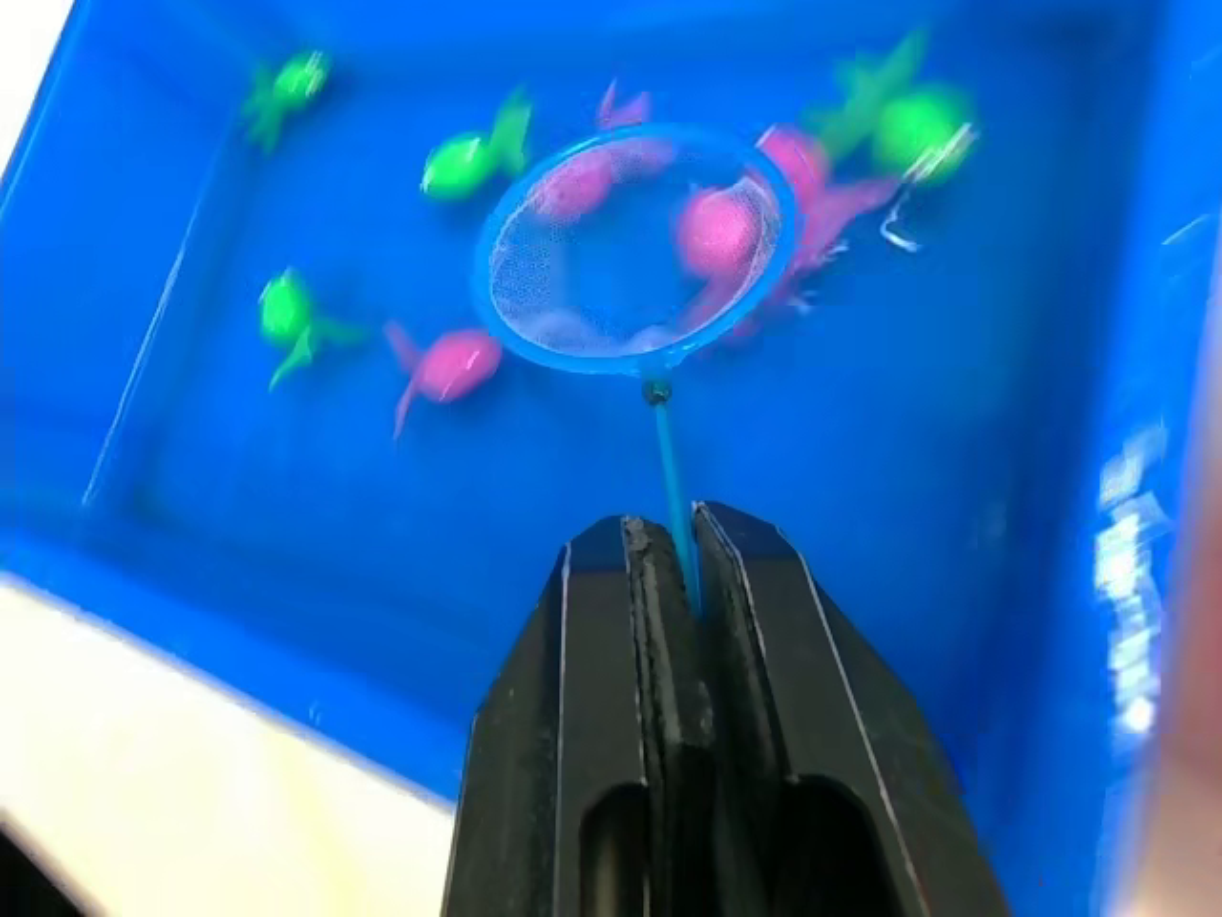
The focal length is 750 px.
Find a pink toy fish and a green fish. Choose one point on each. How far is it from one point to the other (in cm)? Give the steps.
Pink toy fish: at (464, 358), depth ≈ 18.9 cm
Green fish: at (464, 161), depth ≈ 20.6 cm
Difference in the image plane ≈ 5.7 cm
Depth difference = 20.6 − 18.9 = 1.7 cm
Straight-line distance = √(difference in the image plane² + depth difference²) = √(5.7² + 1.7²) = 5.9 cm
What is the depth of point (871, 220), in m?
0.163
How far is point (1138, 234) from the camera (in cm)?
9.7
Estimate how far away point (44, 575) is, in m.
0.168
